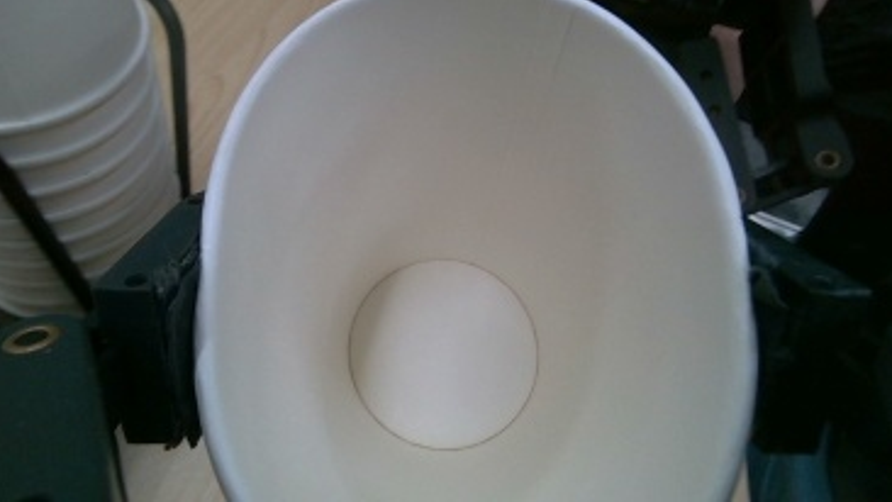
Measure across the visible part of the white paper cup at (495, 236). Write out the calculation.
Physical size ≈ 7.3 cm
Edges: (203, 236), (742, 236)
Size in pixels = 742 − 203 = 539 px
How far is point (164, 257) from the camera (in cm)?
7.1
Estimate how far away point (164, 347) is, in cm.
6.6
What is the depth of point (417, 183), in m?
0.117
